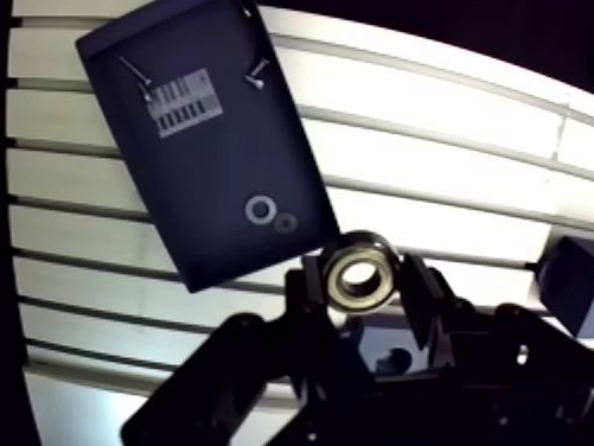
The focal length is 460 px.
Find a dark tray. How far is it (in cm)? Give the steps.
Location: (211, 140)
Endpoints: (128, 167), (292, 102)
Span in pixels = sqrt((292 - 128)^2 + (167 - 102)^2) = 176 px
True span: about 12.8 cm
Distance = focal length * true span / span in pixels = 460 * 12.8 / 176 = 33.5 cm
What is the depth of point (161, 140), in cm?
32.5
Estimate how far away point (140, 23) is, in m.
0.272
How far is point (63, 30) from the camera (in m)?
0.296
